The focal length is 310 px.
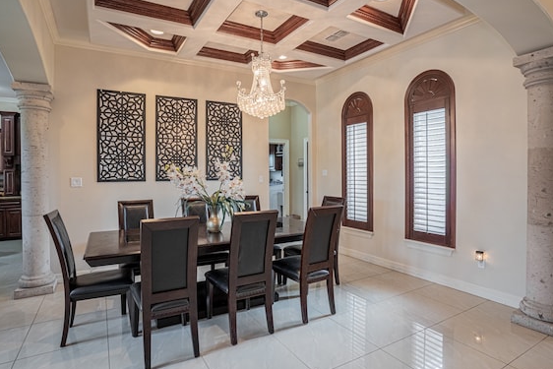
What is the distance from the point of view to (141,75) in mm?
4391

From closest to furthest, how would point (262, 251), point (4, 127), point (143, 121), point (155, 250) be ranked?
point (155, 250)
point (262, 251)
point (143, 121)
point (4, 127)

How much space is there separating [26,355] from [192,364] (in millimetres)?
1295

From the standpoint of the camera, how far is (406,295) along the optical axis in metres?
3.56

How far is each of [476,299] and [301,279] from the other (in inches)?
79.3

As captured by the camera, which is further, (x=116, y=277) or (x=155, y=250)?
(x=116, y=277)

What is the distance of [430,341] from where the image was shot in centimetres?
259

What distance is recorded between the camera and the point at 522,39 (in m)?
2.63

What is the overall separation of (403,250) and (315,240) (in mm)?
1975

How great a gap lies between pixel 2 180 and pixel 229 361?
25.6ft

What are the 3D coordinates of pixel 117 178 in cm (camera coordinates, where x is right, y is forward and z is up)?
(-218, 429, 8)

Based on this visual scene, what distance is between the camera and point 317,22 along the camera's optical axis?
341 centimetres

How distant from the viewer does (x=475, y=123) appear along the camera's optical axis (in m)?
3.47

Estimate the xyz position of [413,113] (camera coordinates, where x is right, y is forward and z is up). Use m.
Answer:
(1.80, 4.12, 0.93)

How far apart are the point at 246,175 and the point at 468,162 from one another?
10.3 feet

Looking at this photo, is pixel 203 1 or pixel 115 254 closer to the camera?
pixel 115 254

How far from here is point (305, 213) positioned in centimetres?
790

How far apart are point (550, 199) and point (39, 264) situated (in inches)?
206

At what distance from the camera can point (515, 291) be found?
3.23 metres

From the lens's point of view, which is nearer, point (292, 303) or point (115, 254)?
point (115, 254)

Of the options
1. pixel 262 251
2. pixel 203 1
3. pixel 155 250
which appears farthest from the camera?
pixel 203 1

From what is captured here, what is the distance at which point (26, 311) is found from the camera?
319cm

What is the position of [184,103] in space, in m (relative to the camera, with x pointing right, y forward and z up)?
(-1.38, 4.66, 1.21)
